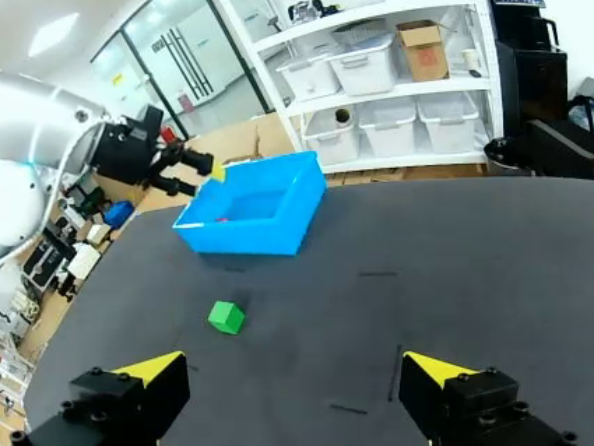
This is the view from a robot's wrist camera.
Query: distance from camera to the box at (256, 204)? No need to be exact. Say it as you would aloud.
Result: fifty-six centimetres
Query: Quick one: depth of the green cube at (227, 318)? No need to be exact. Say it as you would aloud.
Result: thirty-four centimetres
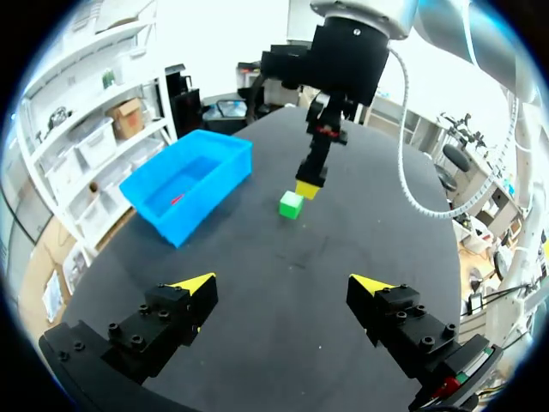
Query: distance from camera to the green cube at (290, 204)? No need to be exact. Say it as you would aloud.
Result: twenty-eight centimetres
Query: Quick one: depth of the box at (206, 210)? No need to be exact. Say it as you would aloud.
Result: twenty-nine centimetres
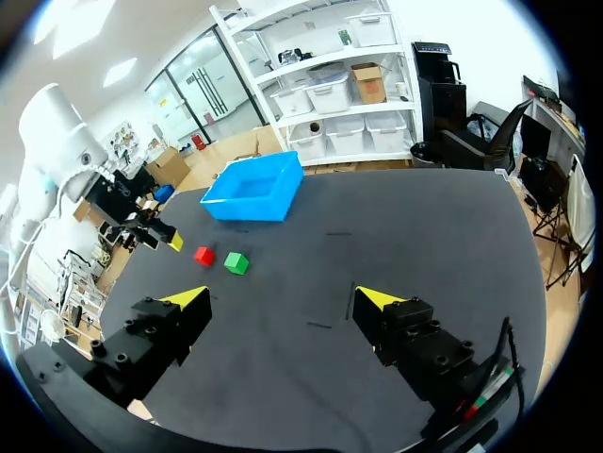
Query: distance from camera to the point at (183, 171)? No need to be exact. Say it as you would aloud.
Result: three hundred four centimetres
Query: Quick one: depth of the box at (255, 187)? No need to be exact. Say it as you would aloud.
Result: fifty-five centimetres
